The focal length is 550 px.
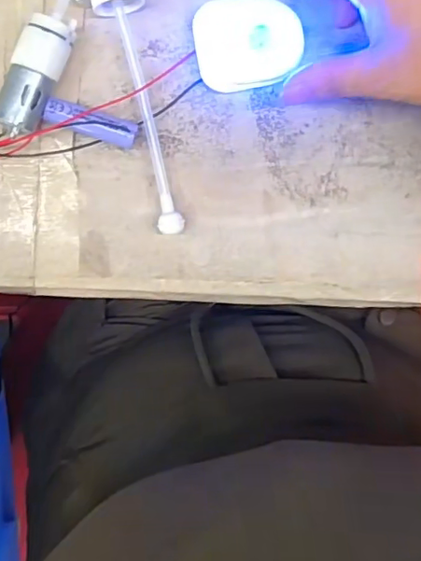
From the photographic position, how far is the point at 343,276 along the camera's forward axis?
1.035 feet

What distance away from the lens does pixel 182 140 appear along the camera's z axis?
0.290 metres

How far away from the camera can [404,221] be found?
316 millimetres

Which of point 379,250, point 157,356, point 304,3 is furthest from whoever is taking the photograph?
point 157,356

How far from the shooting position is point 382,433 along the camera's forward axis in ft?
1.128

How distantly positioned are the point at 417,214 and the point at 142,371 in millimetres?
204

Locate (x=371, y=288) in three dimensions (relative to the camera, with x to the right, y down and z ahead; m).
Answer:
(0.085, 0.002, 0.319)

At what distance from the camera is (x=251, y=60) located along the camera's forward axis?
28.3cm

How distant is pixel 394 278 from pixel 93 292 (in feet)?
0.535

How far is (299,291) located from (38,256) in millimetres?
142

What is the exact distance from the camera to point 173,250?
299 mm

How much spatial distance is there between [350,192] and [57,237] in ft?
0.528

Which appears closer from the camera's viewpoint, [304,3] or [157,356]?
[304,3]

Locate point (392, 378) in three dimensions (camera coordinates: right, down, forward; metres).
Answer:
(0.112, 0.058, 0.383)

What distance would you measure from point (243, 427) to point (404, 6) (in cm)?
24.1

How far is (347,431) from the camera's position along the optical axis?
34.1 cm

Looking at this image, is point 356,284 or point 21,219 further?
point 356,284

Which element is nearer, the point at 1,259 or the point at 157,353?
the point at 1,259

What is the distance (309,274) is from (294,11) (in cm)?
14.1

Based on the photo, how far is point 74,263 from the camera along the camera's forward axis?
0.961 feet

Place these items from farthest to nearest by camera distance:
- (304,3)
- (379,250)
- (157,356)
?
(157,356), (379,250), (304,3)

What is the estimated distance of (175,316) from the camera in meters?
0.424

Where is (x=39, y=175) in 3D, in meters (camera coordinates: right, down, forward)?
(-0.092, -0.056, 0.283)
